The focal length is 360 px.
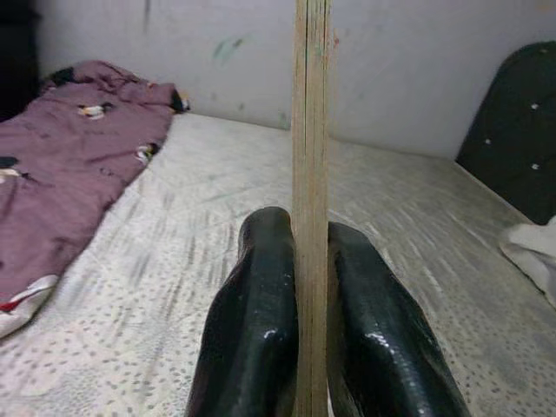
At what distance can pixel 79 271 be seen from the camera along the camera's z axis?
622 mm

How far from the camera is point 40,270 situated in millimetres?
559

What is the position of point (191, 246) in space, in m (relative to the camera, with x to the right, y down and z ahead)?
(-0.188, 0.080, 0.743)

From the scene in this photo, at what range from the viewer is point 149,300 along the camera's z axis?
598 mm

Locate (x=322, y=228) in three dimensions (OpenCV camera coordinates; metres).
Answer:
(0.009, 0.004, 0.079)

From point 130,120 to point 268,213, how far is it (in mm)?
1242

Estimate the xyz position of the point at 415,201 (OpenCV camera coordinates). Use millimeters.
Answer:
(456, -21, 1198)

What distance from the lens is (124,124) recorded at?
1149 mm

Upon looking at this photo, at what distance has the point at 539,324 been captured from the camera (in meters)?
0.766

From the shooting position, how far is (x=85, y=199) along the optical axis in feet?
2.496

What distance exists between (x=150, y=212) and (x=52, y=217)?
194mm

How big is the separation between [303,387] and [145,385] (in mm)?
481

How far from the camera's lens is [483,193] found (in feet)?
4.619

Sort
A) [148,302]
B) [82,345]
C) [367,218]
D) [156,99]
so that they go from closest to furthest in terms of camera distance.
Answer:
[82,345]
[148,302]
[367,218]
[156,99]

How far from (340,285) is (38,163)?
974 mm

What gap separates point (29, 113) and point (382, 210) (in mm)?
1123

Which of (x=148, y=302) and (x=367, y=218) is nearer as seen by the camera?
(x=148, y=302)

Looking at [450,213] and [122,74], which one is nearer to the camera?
[450,213]

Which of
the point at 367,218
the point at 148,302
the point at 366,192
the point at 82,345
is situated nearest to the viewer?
the point at 82,345

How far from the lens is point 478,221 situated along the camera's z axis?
1174mm

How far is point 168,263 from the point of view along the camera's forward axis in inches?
26.85

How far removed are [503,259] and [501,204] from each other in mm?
451

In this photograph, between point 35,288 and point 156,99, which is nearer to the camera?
point 35,288
